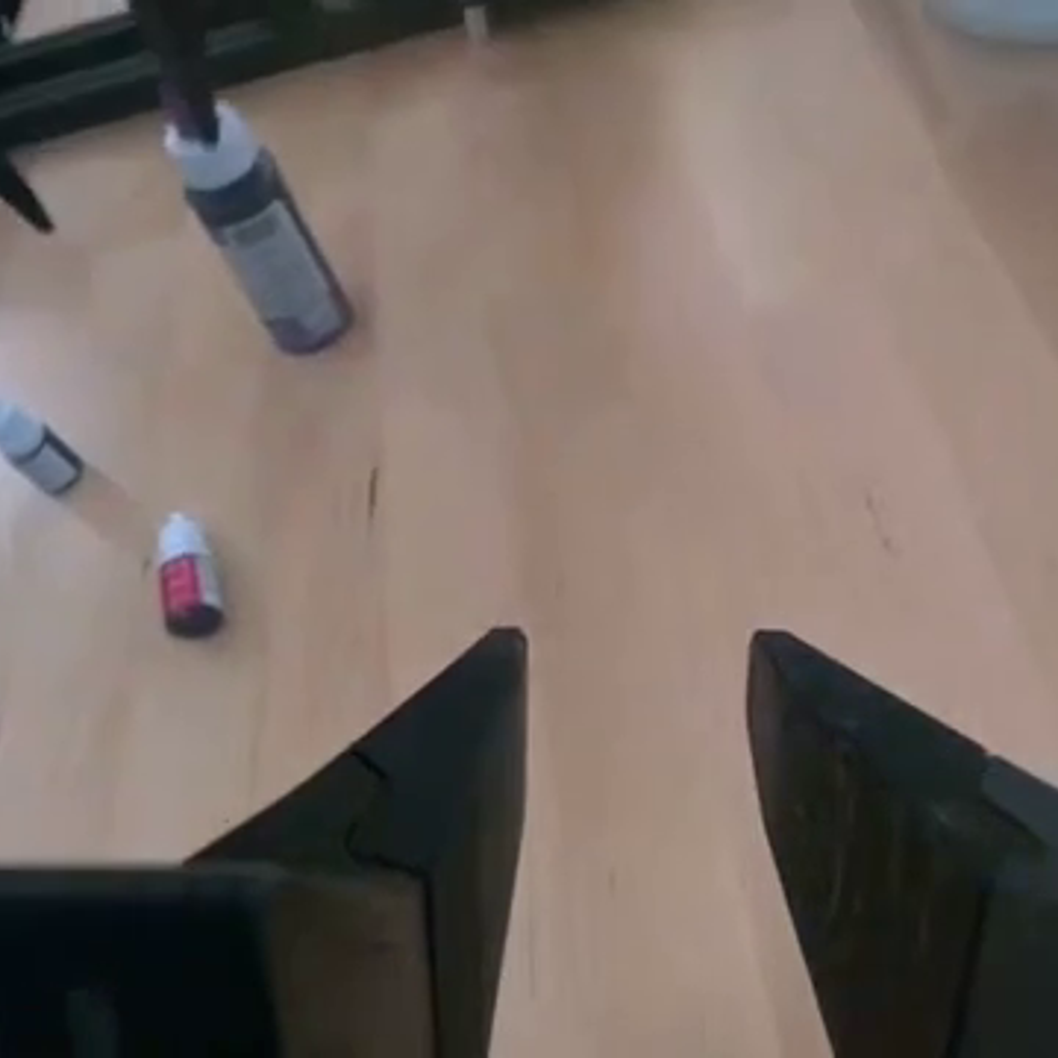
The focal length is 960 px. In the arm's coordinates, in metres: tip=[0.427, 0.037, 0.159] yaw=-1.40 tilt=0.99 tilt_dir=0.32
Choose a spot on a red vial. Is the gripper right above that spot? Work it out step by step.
Red vial: pixel (189, 571)
Spot straight below the gripper: (745, 965)
Error right in the picture: about -0.173 m
Error up in the picture: about 0.127 m
Picture right, in the arm's axes = (cos(yaw), sin(yaw)) = (cos(-1.40), sin(-1.40)) = (0.170, -0.985)
Picture up, in the arm's axes = (-sin(yaw), cos(yaw)) = (0.985, 0.170)
Move = error right * picture right + error up * picture up = -0.173 * (0.170, -0.985) + 0.127 * (0.985, 0.170) = (0.096, 0.192) m
Target = tip + move = (0.427, 0.037) + (0.096, 0.192) = (0.523, 0.229) m
Length of the move = sqrt(0.096^2 + 0.192^2) = 0.215 m
Lined up (within 0.02 m)? 0.215 >= 0.02, so no
